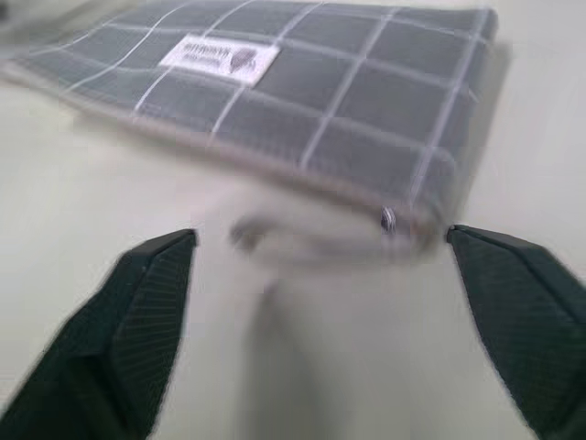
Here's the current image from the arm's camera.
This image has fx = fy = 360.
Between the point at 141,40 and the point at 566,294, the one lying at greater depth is the point at 141,40.
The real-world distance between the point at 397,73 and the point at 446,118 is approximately 3.1 cm.
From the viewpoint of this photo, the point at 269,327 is 11.6 cm away.
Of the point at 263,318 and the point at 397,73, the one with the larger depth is the point at 397,73.
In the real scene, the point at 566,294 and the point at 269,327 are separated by 7.9 cm, point to point.
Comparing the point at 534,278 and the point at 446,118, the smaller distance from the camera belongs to the point at 534,278.
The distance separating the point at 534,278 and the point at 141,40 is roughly 20.5 cm.
